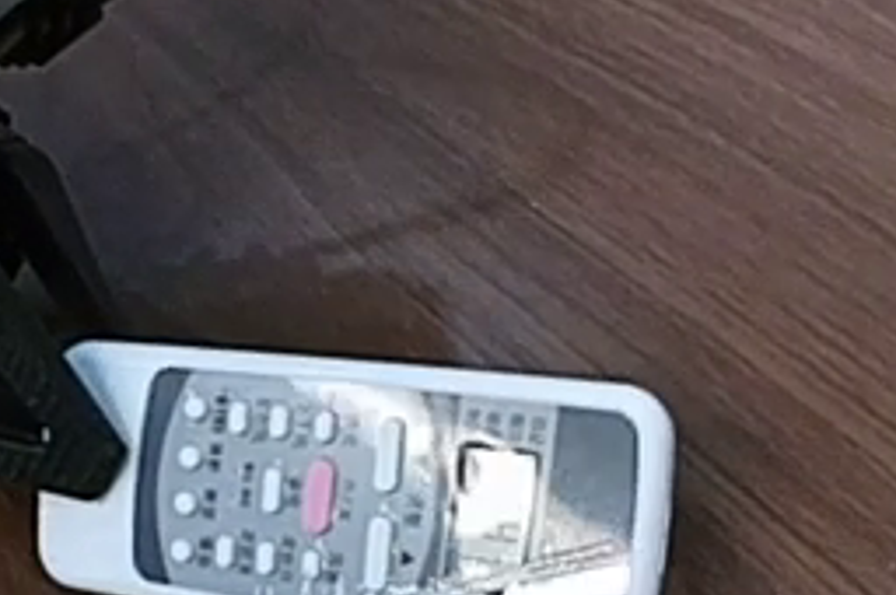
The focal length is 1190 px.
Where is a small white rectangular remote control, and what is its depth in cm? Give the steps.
Position in the image: (439, 509)
Endpoints: (134, 459), (667, 538)
Apparent size = sqrt((667 - 134)^2 + (538 - 459)^2) = 539 px
Actual size: about 10.9 cm
Depth = focal length * actual size / apparent size = 1190 * 10.9 / 539 = 24.1 cm
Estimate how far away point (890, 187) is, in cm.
26.8
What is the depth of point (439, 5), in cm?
32.8
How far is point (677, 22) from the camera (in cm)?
30.6
